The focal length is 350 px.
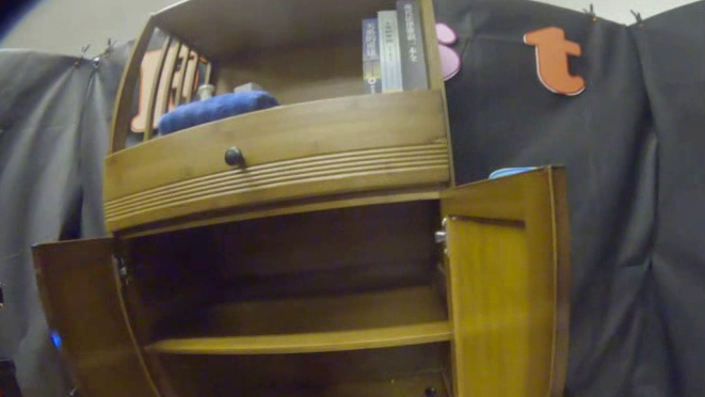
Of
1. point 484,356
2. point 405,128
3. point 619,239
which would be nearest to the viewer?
point 484,356

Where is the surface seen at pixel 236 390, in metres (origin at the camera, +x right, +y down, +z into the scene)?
(-0.329, 0.514, 0.697)

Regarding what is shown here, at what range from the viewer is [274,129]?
442 mm

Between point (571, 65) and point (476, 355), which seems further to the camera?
point (571, 65)

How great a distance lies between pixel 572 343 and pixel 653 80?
0.993 metres

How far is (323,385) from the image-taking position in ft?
2.322

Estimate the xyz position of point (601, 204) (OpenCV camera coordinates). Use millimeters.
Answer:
(660, -14, 737)

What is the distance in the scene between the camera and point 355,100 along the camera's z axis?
1.434 feet

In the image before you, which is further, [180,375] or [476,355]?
[180,375]

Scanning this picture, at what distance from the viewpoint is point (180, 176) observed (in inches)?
17.76

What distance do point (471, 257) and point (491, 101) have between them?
663 mm

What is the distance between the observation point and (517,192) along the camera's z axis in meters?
0.193

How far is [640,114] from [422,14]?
0.762 metres

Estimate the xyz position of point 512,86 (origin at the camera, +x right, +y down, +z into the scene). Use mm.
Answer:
(411, -372, 821)

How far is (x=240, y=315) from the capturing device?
24.20 inches

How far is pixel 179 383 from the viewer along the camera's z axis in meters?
0.511

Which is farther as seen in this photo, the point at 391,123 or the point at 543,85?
the point at 543,85

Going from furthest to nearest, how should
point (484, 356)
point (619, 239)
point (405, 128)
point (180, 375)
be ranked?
point (619, 239), point (180, 375), point (405, 128), point (484, 356)

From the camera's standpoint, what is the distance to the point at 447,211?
39.6 cm

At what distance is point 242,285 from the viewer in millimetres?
763

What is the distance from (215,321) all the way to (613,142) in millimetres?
1123

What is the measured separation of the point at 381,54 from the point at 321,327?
0.543m

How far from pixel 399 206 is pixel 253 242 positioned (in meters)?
0.351
